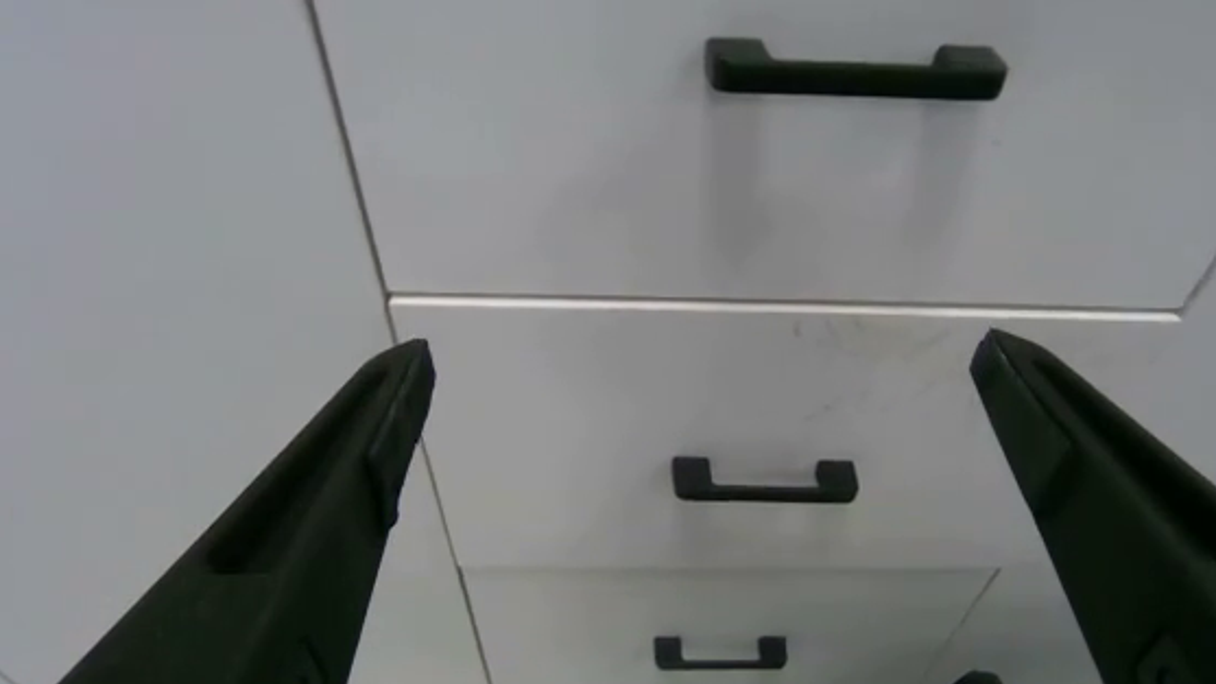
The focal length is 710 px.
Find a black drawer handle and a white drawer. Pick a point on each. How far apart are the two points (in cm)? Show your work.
Black drawer handle: at (968, 73), depth ≈ 23.7 cm
White drawer: at (568, 623), depth ≈ 50.7 cm
Difference in the image plane ≈ 31.6 cm
Depth difference = 50.7 − 23.7 = 27.0 cm
Total distance = √(difference in the image plane² + depth difference²) = √(31.6² + 27.0²) = 41.6 cm
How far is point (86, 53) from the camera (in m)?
0.238
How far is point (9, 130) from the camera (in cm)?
25.6
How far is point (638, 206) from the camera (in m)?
0.284
